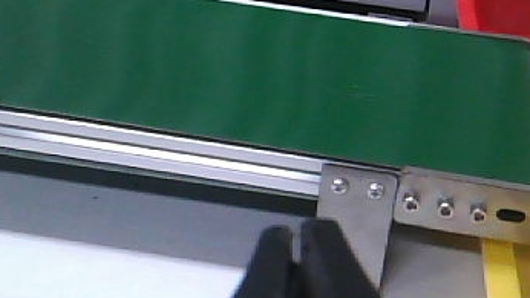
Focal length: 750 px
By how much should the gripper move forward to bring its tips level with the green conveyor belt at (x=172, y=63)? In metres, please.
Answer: about 0.27 m
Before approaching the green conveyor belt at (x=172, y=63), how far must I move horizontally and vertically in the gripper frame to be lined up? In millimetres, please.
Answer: left: 67 mm; down: 59 mm
